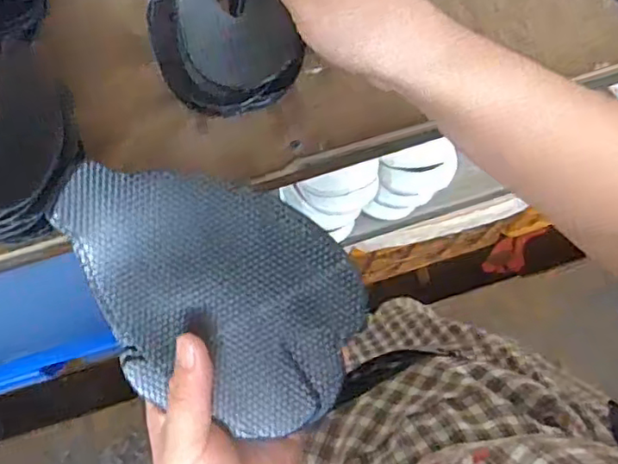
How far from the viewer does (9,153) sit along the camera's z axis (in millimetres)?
310

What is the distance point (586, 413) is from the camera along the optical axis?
44.7 cm

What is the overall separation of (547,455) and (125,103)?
0.296m

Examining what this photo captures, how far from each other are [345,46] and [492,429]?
0.248 metres

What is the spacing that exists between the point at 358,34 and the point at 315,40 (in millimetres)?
25

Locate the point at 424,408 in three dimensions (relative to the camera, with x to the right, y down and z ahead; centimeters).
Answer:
(7.4, 11.9, 42.6)

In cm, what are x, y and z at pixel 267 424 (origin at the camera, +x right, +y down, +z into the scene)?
(-2.3, 9.5, 29.6)

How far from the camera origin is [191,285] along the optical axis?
0.291 m

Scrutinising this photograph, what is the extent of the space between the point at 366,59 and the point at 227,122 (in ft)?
0.401

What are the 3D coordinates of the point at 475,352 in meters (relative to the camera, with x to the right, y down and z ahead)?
(0.149, 0.112, 0.594)

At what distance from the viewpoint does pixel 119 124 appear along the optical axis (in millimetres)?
364

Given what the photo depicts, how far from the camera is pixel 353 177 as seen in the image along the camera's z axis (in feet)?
2.069

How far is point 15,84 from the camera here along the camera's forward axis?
0.322 m

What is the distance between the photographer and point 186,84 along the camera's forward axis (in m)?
0.359

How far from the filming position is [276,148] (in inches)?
15.10

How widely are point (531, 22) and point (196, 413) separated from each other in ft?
1.160

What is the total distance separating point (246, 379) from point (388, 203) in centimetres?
47.4

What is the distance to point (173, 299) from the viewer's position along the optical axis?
28.8 centimetres
